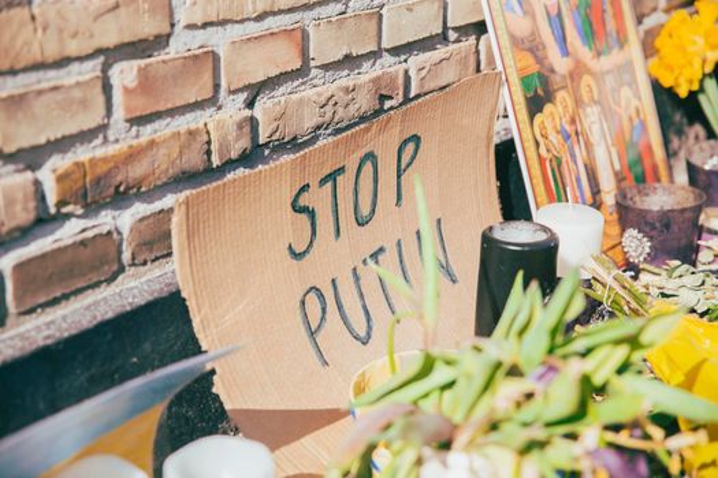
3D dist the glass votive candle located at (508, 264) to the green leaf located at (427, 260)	0.21 m
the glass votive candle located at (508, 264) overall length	0.12 m
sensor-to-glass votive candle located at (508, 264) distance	1.32 m
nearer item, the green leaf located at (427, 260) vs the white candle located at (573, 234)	The green leaf
